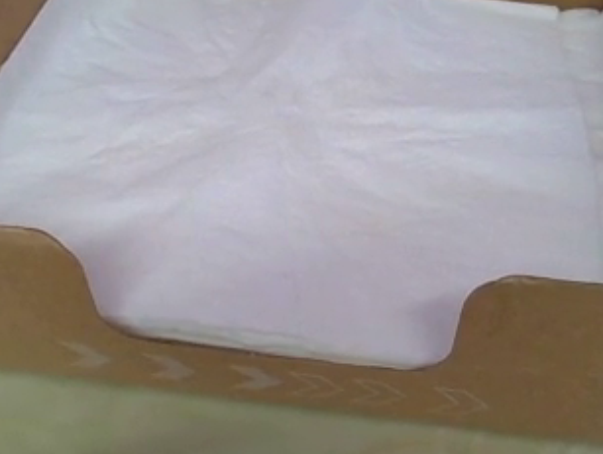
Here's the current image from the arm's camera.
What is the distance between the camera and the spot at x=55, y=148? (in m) 0.240 m
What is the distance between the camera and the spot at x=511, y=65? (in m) 0.278 m
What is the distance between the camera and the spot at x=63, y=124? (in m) 0.251 m
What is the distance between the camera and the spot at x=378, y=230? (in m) 0.209 m
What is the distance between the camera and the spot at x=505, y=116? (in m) 0.253 m
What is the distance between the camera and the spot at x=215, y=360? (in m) 0.183 m
